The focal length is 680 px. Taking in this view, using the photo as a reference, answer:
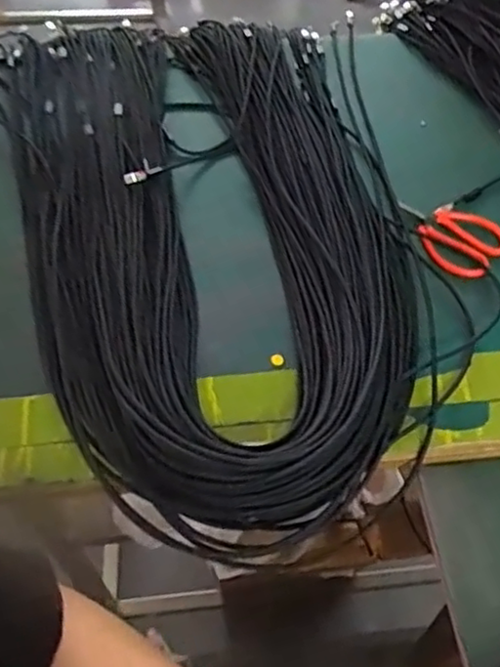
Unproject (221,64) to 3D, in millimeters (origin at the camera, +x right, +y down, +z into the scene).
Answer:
(-34, -316, 790)

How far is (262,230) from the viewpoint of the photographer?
63.7cm

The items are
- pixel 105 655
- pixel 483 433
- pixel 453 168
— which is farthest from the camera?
pixel 453 168

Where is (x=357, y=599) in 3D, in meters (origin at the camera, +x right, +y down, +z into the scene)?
(0.189, 0.465, 1.193)

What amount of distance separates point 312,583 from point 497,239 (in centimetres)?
78.0

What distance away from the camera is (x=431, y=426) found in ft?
1.708

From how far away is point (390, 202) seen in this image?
671 mm

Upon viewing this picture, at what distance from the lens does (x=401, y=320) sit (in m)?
0.568

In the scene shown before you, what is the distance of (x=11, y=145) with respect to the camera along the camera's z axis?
2.406 ft

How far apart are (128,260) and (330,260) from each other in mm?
181

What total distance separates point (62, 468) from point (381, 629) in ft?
2.890

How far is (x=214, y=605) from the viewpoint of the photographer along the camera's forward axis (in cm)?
117.2

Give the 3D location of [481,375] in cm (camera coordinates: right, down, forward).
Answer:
(19.1, 3.4, 55.0)

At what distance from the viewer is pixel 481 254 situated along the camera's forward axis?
63.5cm

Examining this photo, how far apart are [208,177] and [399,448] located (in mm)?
346

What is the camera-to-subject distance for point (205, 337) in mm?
578

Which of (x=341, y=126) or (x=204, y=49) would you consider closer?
(x=341, y=126)

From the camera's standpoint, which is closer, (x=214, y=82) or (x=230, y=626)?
(x=214, y=82)

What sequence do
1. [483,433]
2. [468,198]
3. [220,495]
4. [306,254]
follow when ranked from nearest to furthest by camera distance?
[220,495] < [483,433] < [306,254] < [468,198]

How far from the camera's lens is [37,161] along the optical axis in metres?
0.719

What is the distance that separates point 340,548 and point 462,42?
2.330 feet

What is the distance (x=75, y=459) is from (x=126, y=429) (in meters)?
0.049

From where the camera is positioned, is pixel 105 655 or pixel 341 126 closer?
pixel 105 655
